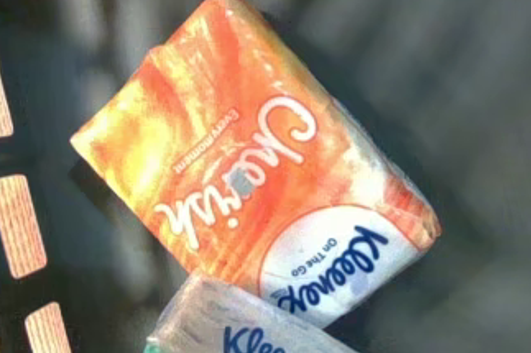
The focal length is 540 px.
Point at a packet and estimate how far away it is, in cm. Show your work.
Location: (234, 155)
Opposite edges: (146, 60), (365, 296)
Size in pixels = sqrt((365 - 146)^2 + (296 - 60)^2) = 322 px
Physical size ≈ 7.2 cm
Depth = focal length * physical size / size in pixels = 540 * 7.2 / 322 = 12.1 cm
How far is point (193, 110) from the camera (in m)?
0.12
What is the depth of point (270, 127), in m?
0.11
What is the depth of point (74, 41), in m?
0.14
